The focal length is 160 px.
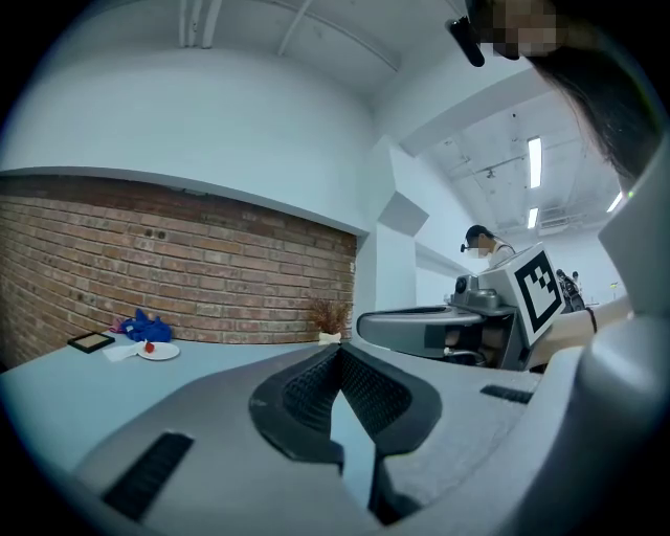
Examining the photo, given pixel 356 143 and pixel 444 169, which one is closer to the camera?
pixel 356 143

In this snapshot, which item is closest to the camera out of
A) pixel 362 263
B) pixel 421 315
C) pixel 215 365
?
pixel 421 315

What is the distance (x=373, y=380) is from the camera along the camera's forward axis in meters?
0.071

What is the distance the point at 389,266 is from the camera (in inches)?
36.74

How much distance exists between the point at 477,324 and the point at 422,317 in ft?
0.149

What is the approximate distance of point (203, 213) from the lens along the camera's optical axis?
592 mm

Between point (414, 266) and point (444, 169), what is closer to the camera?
point (414, 266)

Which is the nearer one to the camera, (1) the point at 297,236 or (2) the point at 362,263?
(1) the point at 297,236

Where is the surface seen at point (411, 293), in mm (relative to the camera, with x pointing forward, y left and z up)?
(1011, -514, -185)

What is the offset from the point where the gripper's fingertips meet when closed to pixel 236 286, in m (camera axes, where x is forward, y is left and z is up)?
(0.539, 0.466, -0.037)

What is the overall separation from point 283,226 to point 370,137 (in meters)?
1.153

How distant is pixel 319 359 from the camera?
86 millimetres

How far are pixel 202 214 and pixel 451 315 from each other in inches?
35.82

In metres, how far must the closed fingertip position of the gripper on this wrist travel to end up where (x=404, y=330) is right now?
0.048

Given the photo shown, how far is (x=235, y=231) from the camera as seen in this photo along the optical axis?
67.0 cm

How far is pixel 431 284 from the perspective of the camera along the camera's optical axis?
1.571 meters

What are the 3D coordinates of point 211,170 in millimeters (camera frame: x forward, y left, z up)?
(511, 534, 415)

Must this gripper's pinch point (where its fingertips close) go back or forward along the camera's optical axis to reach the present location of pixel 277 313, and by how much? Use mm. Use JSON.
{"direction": "forward", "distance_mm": 627}

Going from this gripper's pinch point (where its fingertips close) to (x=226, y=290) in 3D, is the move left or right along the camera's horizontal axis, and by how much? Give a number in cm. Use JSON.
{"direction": "left", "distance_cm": 50.1}

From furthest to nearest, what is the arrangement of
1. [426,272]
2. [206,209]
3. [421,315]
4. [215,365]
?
[426,272]
[206,209]
[215,365]
[421,315]

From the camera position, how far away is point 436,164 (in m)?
2.039

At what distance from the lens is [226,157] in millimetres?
548

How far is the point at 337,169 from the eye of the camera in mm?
890

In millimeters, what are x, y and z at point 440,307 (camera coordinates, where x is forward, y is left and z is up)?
(154, -115, -45)

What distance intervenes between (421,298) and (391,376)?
63.28 inches

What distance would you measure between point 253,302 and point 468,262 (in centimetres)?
289.7

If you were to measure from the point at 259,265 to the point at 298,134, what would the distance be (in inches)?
31.47
